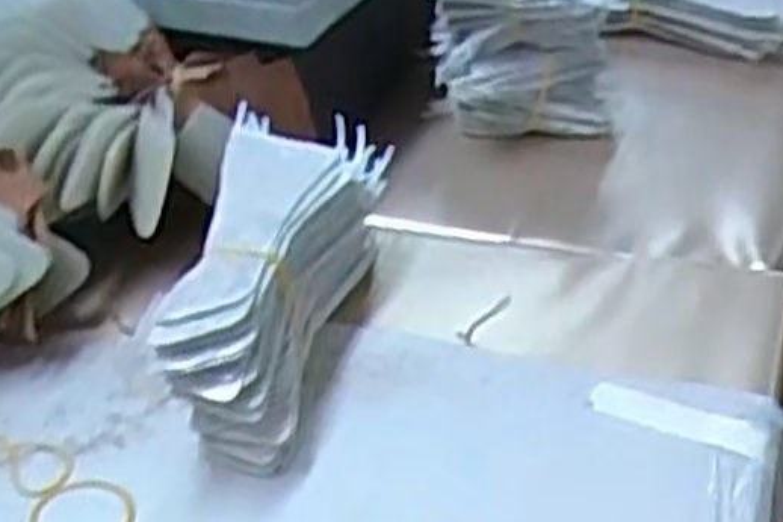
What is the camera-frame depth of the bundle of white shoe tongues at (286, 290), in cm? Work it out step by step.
Edge pixels: (338, 114), (203, 445)
Actual span parallel to the image plane: about 17.7 cm
Span in pixels = sqrt((338 - 203)^2 + (445 - 114)^2) = 357 px
Focal length: about 1190 px
Depth = focal length * actual span / span in pixels = 1190 * 17.7 / 357 = 59.0 cm
